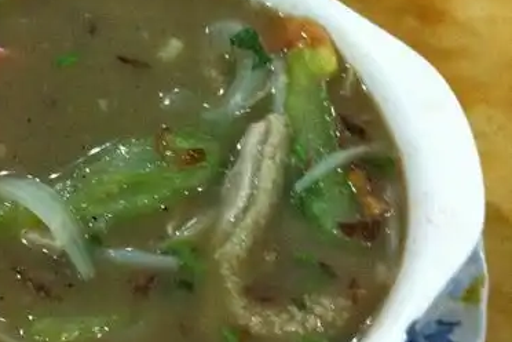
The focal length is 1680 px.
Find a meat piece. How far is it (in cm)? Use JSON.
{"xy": [251, 230], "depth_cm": 43.3}
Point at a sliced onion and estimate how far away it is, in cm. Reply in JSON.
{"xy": [47, 215], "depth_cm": 43.0}
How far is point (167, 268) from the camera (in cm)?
42.7
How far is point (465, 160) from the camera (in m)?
0.429
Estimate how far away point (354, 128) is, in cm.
45.6
